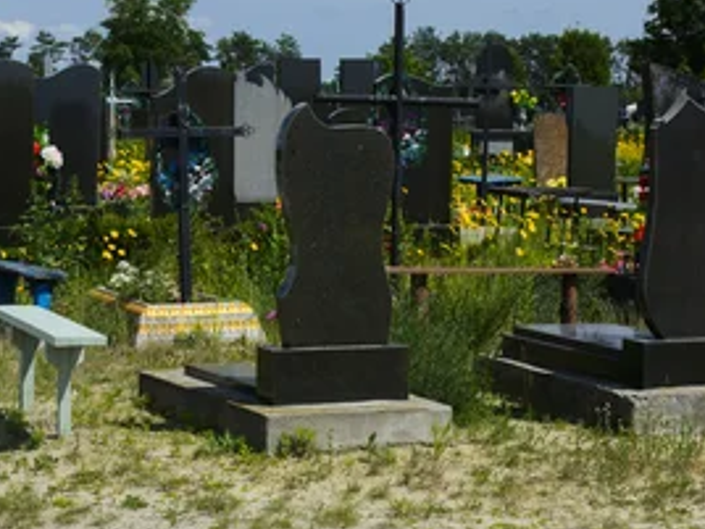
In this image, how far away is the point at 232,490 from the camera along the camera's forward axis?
8.13 metres

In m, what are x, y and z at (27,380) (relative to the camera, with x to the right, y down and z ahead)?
(-1.77, 0.63, 9.81)

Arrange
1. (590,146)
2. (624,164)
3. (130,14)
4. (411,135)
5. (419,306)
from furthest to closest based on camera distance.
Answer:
(130,14)
(624,164)
(590,146)
(411,135)
(419,306)

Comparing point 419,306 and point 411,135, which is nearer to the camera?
point 419,306

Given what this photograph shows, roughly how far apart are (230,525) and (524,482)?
1534 mm

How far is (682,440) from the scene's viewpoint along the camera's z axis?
9.23 m

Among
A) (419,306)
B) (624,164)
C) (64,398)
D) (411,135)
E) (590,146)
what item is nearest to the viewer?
(64,398)

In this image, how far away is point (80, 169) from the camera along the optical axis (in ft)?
60.9

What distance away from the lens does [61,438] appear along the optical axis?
9.31m

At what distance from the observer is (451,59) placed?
74.7 meters

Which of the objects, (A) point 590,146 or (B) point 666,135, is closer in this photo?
(B) point 666,135

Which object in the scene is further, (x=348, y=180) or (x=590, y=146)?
(x=590, y=146)

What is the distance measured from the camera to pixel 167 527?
7.44 m

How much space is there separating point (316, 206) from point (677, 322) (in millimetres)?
2162

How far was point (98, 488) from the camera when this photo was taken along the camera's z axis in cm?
821

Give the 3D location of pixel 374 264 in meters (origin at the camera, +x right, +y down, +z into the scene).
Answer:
(0.12, 0.00, 9.57)

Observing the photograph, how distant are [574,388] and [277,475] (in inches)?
95.2

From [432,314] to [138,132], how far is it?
2822mm

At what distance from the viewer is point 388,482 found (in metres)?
8.27

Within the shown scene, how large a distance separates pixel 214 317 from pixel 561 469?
16.1 feet

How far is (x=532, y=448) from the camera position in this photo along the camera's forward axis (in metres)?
9.13

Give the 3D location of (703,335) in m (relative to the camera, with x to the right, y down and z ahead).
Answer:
(1.96, 0.40, 10.11)

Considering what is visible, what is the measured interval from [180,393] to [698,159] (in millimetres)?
3160
